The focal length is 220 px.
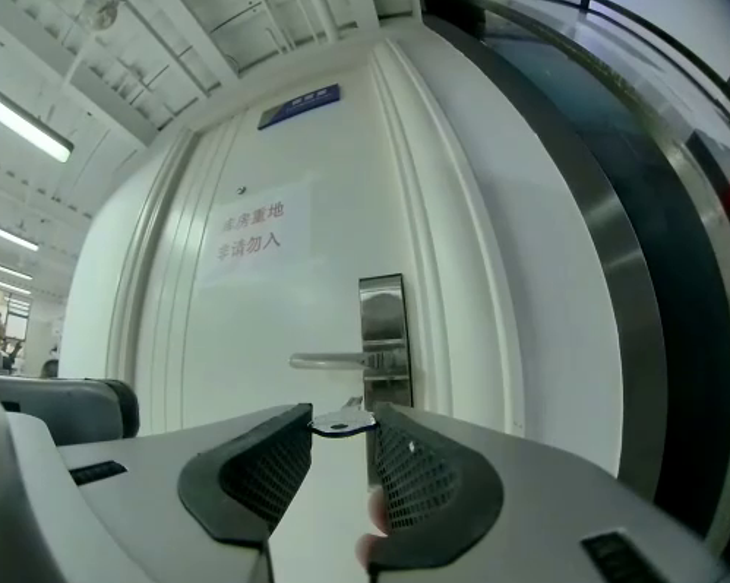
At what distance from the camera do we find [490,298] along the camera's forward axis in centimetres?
26.1

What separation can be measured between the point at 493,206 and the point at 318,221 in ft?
1.014

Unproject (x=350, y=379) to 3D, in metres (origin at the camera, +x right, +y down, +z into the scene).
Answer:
(-0.020, 0.131, 0.314)

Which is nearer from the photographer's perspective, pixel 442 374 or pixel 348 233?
pixel 442 374

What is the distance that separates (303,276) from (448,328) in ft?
0.828

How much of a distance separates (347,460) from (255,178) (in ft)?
2.150

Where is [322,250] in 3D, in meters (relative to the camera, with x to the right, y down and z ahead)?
(-0.076, -0.075, 0.393)

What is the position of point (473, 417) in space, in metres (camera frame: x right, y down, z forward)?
(0.132, 0.147, 0.233)

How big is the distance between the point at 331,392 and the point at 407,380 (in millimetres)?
115

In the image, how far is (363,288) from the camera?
35.0cm

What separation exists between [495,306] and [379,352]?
164 millimetres

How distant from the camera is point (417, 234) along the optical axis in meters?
0.335

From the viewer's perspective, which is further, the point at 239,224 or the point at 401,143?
the point at 239,224

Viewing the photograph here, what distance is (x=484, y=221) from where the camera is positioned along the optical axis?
290 millimetres

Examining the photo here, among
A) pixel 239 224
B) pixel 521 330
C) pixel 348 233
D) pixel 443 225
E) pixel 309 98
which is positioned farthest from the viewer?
pixel 309 98

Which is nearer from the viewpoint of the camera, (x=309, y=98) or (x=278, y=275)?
(x=278, y=275)

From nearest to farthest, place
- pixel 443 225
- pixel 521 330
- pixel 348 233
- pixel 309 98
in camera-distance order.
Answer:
pixel 521 330 < pixel 443 225 < pixel 348 233 < pixel 309 98

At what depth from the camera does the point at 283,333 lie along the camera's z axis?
0.358 m

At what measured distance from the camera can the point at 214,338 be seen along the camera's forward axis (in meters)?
0.383

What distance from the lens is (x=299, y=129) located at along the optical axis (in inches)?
21.22

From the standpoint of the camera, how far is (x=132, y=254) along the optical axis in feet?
1.619

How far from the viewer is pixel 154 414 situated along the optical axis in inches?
14.09

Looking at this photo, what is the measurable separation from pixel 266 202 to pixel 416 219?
1.135ft
